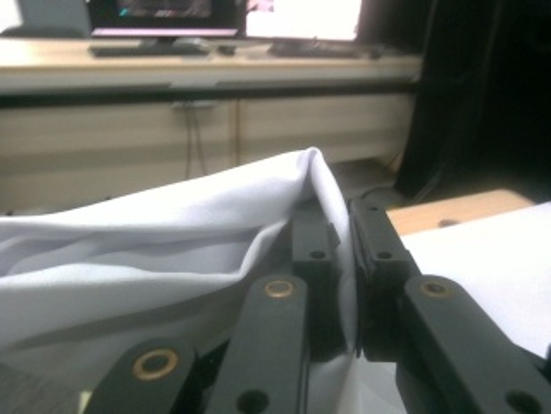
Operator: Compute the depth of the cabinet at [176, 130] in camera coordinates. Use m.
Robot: 1.41 metres, roughly.
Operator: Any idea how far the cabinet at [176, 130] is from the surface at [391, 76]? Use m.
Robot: Best guess: 1.00 metres.
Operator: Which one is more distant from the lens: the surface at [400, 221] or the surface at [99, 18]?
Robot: The surface at [99, 18], it's more distant.
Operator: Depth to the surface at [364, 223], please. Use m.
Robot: It's roughly 0.09 metres from the lens.
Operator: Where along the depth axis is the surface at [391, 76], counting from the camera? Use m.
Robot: About 1.70 metres.
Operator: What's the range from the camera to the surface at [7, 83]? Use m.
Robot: Maybe 1.13 metres.
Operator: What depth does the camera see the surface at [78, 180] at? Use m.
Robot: It's about 1.36 metres away.
